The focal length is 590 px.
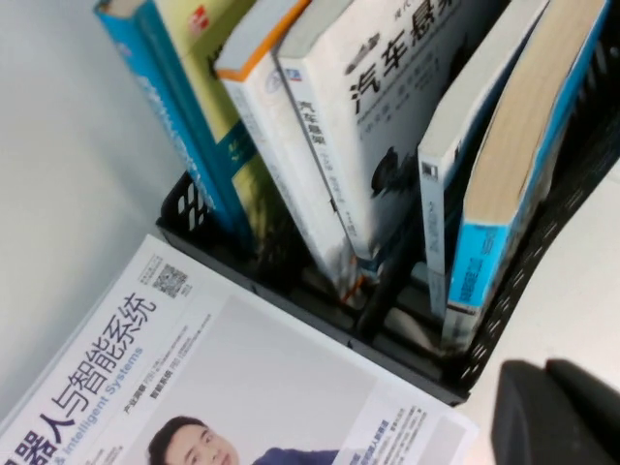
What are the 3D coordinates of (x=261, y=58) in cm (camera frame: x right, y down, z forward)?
(-2.1, -8.3, 26.1)

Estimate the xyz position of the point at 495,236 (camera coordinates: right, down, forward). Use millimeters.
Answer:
(84, -4, 264)

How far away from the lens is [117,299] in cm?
45.2

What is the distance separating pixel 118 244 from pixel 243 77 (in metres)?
0.30

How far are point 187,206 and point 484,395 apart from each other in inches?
10.89

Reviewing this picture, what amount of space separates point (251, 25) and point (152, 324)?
25.6 cm

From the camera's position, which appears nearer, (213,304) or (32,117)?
(213,304)

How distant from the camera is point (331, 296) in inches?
18.16

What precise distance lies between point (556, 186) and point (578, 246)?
0.12 meters

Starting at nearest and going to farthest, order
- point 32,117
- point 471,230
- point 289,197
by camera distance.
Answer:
point 471,230 → point 289,197 → point 32,117

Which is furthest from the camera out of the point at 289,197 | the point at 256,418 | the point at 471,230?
the point at 256,418

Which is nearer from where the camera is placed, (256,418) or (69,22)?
(256,418)

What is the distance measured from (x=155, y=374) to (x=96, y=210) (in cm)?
17.6

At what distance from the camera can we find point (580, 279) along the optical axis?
0.50 metres

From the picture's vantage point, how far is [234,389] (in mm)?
430

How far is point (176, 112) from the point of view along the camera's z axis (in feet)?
1.04

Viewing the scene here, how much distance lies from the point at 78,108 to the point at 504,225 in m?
0.46

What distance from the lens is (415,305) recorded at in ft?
1.42

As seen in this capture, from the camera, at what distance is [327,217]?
38.6 cm

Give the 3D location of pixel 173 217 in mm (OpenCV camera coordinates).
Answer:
(-99, -21, 436)

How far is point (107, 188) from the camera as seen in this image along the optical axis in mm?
538

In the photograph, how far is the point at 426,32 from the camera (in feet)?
1.10
